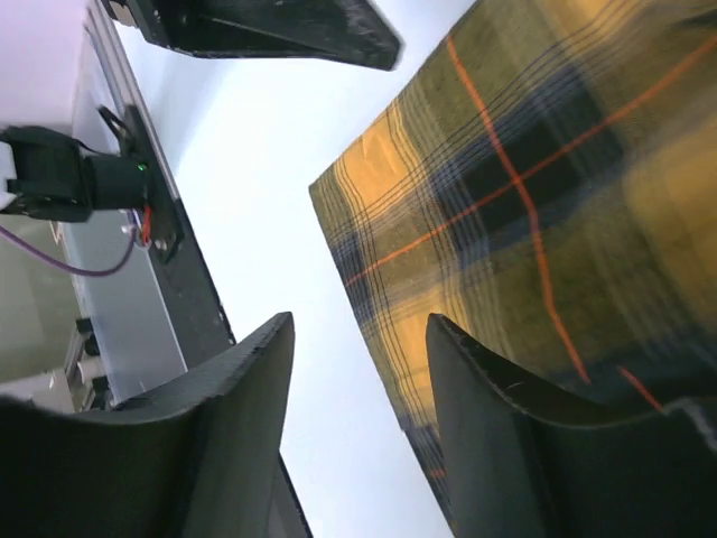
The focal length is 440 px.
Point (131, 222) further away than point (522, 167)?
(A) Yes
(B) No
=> (A) Yes
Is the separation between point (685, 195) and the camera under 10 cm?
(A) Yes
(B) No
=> (B) No
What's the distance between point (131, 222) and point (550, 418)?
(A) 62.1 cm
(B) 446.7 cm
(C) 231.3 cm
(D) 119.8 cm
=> (A) 62.1 cm
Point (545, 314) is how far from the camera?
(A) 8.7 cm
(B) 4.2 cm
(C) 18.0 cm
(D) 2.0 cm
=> (C) 18.0 cm
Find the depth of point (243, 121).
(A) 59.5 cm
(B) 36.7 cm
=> (B) 36.7 cm
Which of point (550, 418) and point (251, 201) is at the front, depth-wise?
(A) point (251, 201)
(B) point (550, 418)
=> (B) point (550, 418)
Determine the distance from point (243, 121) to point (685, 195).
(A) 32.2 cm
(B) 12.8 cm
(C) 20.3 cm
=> (A) 32.2 cm
